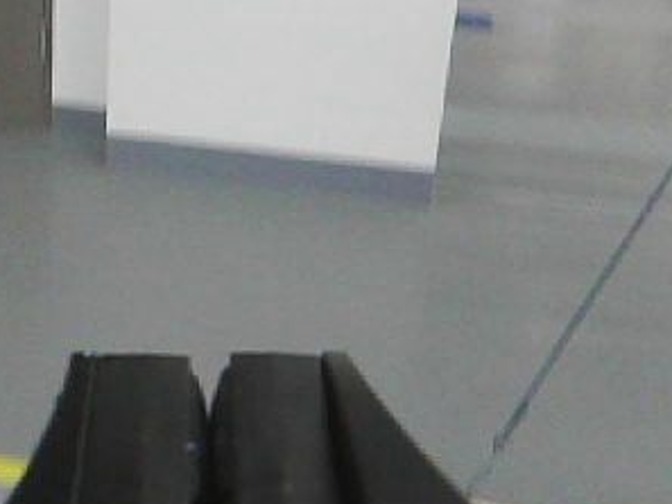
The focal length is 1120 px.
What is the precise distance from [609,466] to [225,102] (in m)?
1.48

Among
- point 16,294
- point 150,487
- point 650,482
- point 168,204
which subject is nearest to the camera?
point 150,487

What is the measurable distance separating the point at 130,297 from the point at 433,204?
3.362 feet

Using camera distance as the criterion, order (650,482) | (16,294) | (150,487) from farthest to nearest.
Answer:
(16,294) → (650,482) → (150,487)

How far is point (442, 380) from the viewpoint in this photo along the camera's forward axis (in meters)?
2.39

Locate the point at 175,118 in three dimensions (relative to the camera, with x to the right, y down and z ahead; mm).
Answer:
(-458, -381, 3164)

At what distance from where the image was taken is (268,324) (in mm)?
2511

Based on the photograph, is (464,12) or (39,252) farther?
(464,12)

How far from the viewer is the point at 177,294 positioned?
101.99 inches

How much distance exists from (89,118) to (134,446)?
343.7 cm

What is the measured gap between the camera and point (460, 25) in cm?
313.0

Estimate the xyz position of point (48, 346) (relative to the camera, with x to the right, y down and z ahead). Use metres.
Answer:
(-0.600, 0.201, 2.320)

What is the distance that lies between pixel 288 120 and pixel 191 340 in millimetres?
951

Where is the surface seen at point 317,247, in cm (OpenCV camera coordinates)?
(-4.7, -1.2, 288.9)

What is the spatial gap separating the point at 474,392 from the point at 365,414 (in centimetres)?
228.9

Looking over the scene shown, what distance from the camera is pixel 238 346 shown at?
91.92 inches

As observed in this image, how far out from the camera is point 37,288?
2.54m

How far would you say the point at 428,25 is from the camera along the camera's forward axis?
302.7cm

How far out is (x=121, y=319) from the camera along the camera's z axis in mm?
2457

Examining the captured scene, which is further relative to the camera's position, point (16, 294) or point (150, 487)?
point (16, 294)

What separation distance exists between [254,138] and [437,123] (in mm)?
514

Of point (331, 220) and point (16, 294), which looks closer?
point (16, 294)

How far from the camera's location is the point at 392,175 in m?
3.20
